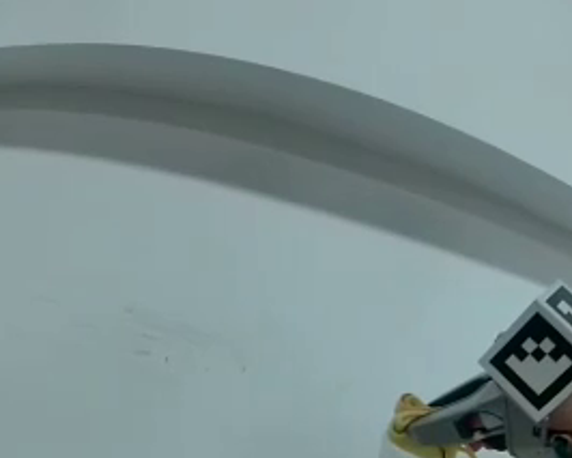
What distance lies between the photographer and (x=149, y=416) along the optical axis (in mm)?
581

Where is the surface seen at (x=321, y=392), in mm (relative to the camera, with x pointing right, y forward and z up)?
(48, 554, -293)

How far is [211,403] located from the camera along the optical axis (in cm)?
57.3

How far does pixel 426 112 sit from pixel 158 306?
0.58 metres

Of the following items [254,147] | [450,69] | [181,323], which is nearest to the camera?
[450,69]

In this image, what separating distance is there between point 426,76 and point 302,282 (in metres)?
0.42

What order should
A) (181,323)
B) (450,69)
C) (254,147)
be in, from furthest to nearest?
1. (254,147)
2. (181,323)
3. (450,69)

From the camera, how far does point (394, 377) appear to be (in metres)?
0.54

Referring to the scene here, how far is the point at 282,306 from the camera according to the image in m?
0.61

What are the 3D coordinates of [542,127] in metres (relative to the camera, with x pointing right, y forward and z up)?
(0.443, 0.496, 0.227)

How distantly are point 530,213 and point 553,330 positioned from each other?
1.983 ft

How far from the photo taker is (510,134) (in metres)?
0.49

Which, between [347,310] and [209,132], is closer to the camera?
[347,310]

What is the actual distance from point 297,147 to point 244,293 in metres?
0.31

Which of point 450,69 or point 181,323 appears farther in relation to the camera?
point 181,323

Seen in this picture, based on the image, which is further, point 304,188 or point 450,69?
point 304,188

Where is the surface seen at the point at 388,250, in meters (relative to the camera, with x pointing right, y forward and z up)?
(0.193, 0.622, -0.036)

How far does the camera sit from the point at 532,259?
584 millimetres

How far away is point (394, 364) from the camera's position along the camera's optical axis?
0.55 m

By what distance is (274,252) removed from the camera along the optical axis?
25.35 inches

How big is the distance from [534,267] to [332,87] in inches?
21.75

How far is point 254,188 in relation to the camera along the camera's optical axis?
686 mm

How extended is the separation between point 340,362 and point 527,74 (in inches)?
26.74
